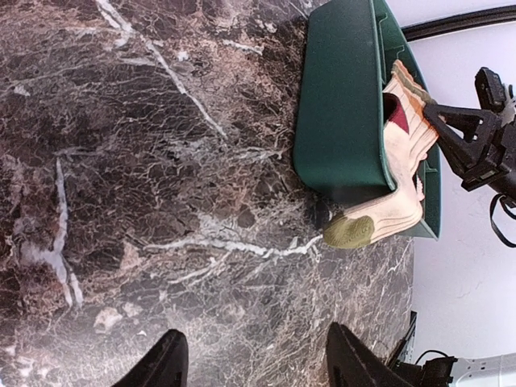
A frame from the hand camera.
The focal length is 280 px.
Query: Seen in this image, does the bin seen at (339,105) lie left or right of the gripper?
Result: right
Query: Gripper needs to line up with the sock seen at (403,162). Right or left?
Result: right
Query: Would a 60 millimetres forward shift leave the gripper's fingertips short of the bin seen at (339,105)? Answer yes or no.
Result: yes
